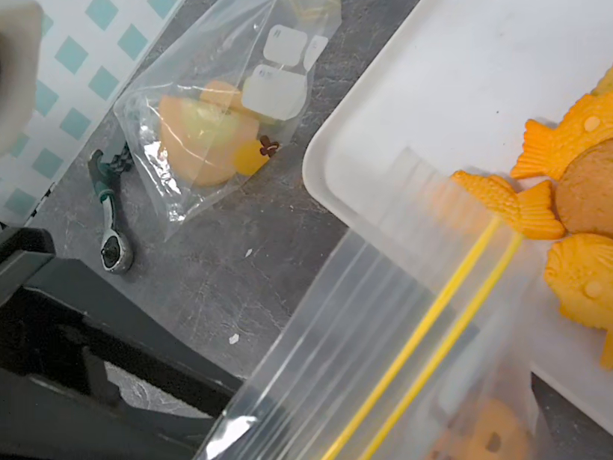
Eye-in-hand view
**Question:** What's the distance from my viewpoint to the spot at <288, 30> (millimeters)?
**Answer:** 308 millimeters, roughly.

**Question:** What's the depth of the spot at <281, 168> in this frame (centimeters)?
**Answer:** It's roughly 37.9 centimeters from the lens.

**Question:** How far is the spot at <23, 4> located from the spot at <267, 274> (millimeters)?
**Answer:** Roughly 262 millimeters.

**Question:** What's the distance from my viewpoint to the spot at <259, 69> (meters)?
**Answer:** Depth: 0.312 meters.

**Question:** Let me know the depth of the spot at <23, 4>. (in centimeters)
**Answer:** Its depth is about 9.2 centimeters.

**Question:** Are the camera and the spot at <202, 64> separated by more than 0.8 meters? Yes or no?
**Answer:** no

